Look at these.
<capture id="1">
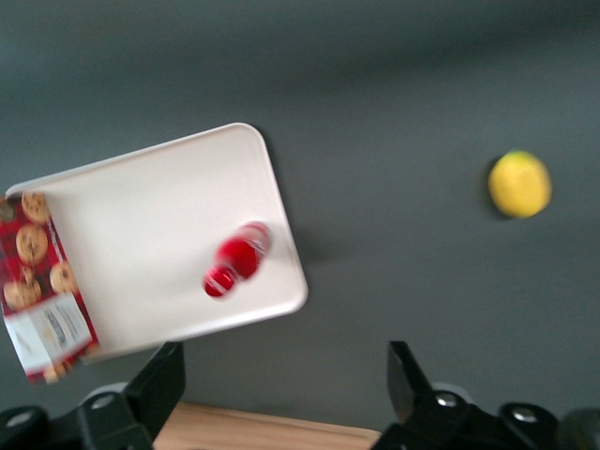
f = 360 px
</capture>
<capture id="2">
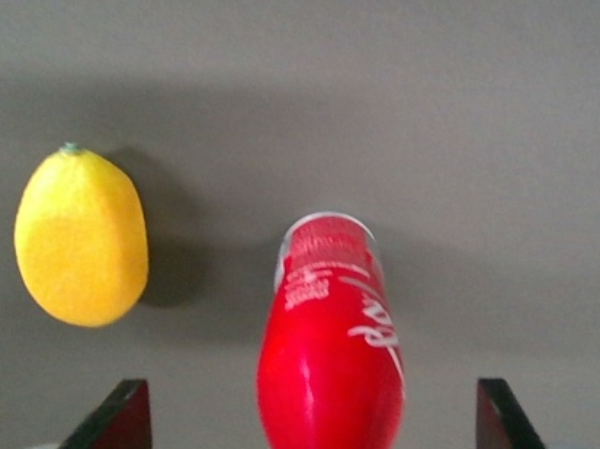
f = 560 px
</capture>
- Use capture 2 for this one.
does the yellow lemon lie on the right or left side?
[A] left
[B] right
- [A] left
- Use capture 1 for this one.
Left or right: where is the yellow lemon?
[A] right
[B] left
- [A] right
